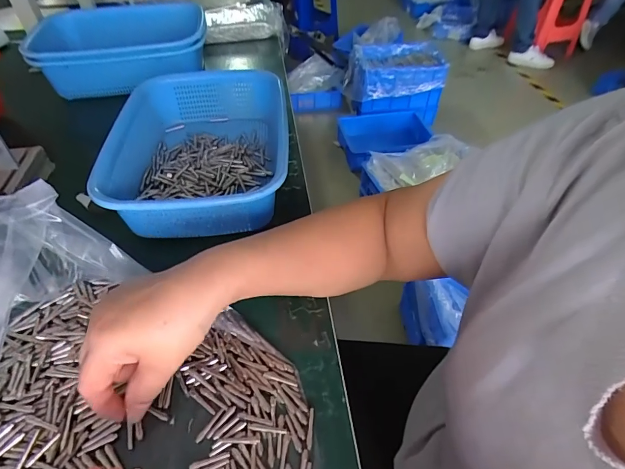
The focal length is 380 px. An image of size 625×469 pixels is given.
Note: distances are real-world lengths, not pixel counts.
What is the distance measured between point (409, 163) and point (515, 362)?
1.277m

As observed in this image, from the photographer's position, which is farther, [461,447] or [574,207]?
[461,447]

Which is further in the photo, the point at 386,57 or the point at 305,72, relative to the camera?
the point at 305,72

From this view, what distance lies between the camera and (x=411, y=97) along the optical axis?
6.017 ft

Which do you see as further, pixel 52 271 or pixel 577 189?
pixel 52 271

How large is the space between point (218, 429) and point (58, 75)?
64.7 cm

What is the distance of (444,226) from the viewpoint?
11.72 inches

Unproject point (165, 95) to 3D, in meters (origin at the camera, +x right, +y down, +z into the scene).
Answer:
(-0.223, -0.212, 0.580)

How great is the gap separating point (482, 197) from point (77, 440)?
0.352m

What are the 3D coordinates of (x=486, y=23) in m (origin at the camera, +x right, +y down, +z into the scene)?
(1.076, -1.305, 2.377)

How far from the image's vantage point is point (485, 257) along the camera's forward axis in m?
0.295

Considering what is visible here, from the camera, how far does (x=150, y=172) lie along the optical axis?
505 mm

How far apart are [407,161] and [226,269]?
4.161 ft

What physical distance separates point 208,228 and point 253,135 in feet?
0.656

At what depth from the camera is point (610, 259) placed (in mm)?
193

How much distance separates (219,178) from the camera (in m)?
0.490

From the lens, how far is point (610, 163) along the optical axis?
20.7 cm

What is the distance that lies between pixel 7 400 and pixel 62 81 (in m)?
0.560

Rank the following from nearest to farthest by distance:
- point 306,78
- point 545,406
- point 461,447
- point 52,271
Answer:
point 545,406, point 461,447, point 52,271, point 306,78

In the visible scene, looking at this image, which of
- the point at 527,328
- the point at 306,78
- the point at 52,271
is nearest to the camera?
the point at 527,328

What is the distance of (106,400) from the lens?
0.913 feet

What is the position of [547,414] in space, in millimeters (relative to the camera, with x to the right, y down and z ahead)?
(122, 94, 201)

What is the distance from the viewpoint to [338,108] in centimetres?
231.8
